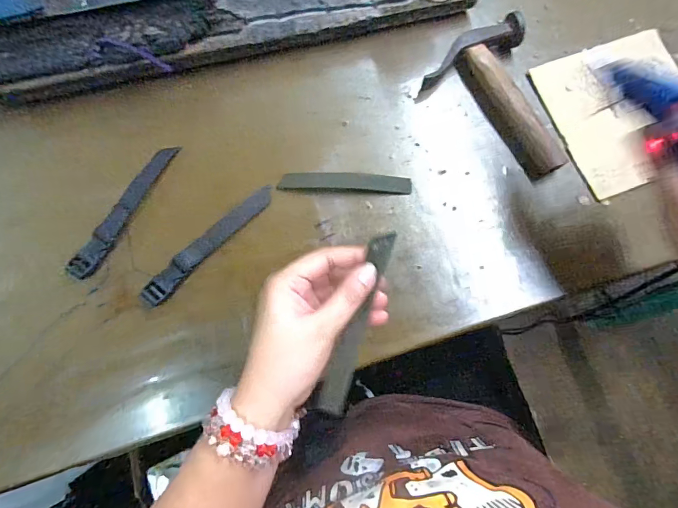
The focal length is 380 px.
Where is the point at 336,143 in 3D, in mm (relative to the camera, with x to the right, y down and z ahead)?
(-3, -113, 391)

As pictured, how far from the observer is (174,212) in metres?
0.362

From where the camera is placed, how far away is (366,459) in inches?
12.58

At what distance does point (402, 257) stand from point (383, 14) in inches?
10.02

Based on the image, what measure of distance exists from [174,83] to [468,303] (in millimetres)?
354

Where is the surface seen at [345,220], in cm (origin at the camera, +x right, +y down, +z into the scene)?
(0.6, -3.2, 37.2)

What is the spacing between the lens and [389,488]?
23.8 centimetres

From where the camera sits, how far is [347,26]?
0.395 m

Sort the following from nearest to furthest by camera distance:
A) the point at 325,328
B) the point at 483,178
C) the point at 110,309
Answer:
the point at 325,328 < the point at 110,309 < the point at 483,178

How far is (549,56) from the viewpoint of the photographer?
0.422m

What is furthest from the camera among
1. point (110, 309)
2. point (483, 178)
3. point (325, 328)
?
point (483, 178)

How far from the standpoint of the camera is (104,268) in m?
0.350

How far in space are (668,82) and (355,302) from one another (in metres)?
0.252

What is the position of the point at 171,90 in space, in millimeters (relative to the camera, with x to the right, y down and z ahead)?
(-164, -160, 374)

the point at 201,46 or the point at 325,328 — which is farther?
the point at 201,46

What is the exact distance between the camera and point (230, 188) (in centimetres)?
37.4

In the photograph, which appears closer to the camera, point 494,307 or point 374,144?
point 494,307

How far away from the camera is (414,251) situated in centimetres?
36.7

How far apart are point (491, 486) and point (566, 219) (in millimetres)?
265

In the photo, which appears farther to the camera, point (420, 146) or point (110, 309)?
point (420, 146)

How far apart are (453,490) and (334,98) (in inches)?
13.93

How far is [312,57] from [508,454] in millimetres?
393

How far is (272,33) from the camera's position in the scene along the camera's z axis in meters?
0.386
